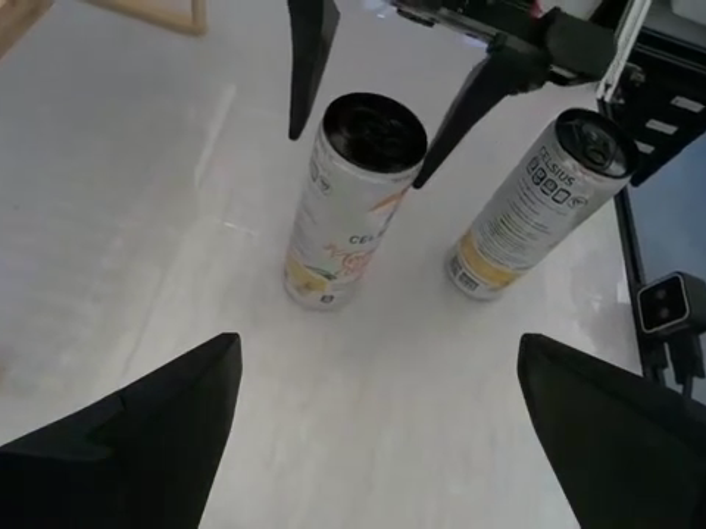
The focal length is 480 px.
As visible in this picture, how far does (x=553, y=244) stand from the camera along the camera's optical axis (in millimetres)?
329

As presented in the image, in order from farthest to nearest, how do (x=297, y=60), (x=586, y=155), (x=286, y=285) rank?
(x=286, y=285) > (x=586, y=155) > (x=297, y=60)

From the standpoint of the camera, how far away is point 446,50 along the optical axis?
1.891 feet

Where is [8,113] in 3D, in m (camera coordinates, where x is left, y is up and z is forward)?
(0.280, 0.122, 0.372)

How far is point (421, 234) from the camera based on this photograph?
42.0cm

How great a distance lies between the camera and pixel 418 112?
504mm

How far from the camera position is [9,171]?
34.8cm

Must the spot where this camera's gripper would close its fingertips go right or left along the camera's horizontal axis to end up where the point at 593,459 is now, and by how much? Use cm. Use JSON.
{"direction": "right", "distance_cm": 3.5}

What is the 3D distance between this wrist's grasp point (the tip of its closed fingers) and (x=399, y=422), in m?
0.239

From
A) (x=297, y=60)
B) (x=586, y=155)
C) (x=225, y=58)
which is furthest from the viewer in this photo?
(x=225, y=58)

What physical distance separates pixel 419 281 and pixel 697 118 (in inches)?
23.47

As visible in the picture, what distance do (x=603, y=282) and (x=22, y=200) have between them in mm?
492

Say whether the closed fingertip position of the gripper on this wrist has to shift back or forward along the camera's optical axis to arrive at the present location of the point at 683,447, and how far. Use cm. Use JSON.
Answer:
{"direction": "back", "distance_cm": 4.6}

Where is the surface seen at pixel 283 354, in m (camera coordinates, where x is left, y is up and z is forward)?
(0.049, -0.064, 0.332)

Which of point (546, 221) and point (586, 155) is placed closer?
point (586, 155)

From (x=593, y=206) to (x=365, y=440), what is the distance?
20.7cm

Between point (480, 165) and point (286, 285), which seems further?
point (480, 165)

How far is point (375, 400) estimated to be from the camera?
33.3cm

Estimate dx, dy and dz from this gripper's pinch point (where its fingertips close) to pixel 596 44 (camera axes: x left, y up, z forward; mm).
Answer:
(-102, 118, 105)

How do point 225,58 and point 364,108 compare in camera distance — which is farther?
point 225,58

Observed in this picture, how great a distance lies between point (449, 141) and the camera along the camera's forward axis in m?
0.250

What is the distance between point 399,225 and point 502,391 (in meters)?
0.159

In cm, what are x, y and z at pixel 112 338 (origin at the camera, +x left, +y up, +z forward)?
(15.9, -4.9, 30.7)

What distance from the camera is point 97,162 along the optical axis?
0.372 m

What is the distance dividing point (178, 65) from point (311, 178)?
0.912 ft

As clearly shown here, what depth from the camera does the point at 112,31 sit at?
44.9 centimetres

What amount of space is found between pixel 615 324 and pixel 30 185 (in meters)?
0.494
